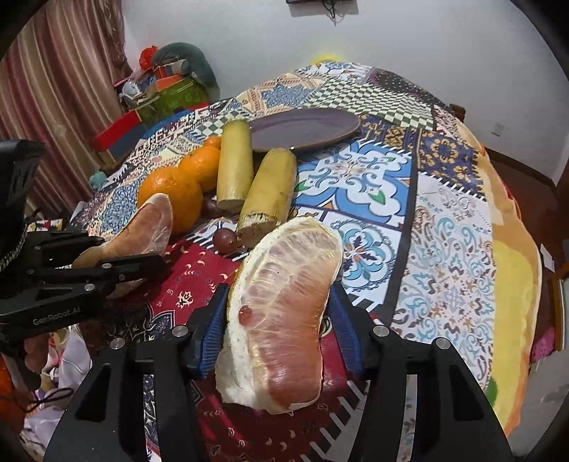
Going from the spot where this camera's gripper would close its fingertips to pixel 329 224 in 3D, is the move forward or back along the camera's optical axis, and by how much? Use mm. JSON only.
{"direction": "forward", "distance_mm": 41}

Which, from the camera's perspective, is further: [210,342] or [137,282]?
[137,282]

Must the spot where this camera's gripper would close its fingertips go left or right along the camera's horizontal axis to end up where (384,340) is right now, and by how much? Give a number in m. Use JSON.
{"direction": "right", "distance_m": 0.038}

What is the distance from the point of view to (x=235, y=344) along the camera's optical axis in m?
0.090

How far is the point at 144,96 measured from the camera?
3.958ft

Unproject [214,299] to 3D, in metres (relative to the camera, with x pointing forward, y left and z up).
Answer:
(0.100, 0.031, -0.030)

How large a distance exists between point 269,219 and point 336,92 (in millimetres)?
429

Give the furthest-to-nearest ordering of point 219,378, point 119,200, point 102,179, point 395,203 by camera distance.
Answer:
point 102,179 → point 119,200 → point 395,203 → point 219,378

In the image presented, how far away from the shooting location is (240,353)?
8.8 centimetres

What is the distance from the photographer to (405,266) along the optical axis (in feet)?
0.444

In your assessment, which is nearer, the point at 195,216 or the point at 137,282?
the point at 137,282

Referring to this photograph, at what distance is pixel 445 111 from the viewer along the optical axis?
13.69 inches

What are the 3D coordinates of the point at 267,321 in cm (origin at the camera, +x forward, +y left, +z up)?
(9.5, 0.5, -3.9)

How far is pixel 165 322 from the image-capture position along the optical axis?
131 mm

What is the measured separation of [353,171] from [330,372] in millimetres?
183

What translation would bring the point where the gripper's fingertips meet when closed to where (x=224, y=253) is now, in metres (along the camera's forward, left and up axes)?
(0.040, 0.043, 0.023)

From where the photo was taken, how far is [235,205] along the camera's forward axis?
0.639 ft

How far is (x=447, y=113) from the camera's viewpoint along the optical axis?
1.132ft

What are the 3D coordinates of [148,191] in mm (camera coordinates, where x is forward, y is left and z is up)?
(171, 117, 40)

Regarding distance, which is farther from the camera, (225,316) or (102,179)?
(102,179)

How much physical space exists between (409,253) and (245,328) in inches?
4.90

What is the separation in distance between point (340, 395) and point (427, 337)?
6.8cm

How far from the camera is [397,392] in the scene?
44 mm

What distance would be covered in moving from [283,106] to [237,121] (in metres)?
0.229

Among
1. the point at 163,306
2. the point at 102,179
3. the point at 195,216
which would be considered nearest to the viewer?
the point at 163,306

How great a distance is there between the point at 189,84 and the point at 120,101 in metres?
0.668

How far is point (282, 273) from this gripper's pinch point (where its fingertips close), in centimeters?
2.5
